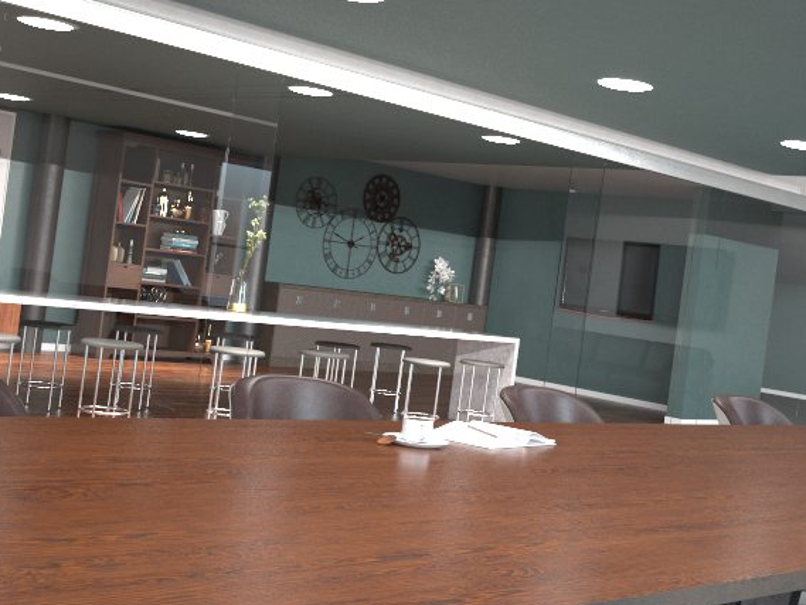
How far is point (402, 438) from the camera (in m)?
2.681
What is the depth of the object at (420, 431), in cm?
272.2
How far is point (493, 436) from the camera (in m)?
2.956
